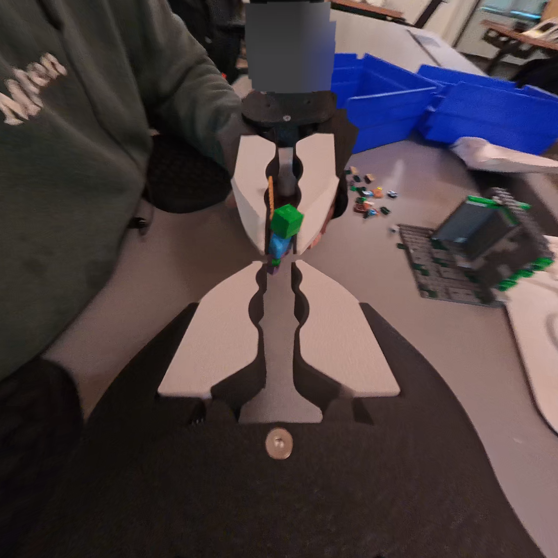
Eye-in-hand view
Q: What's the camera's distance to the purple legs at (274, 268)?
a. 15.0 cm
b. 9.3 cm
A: a
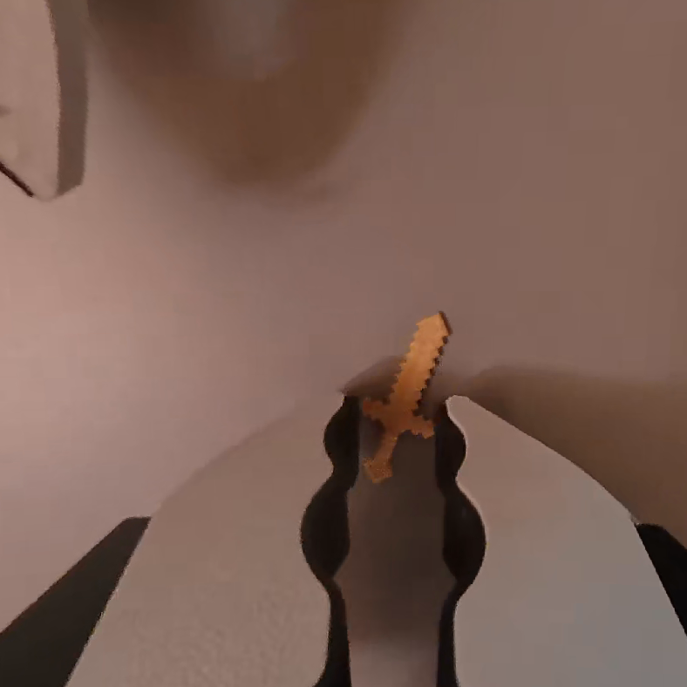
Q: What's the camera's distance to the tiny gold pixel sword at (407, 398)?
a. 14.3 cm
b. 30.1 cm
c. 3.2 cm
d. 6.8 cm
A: a
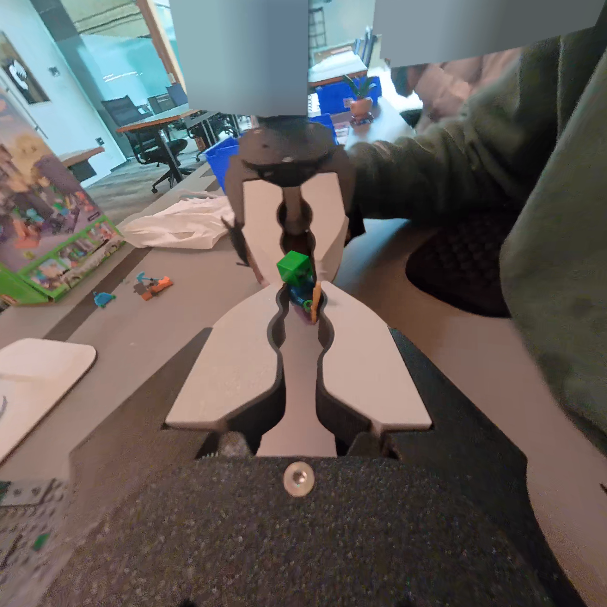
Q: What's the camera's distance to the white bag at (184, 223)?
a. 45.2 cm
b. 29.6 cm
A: a
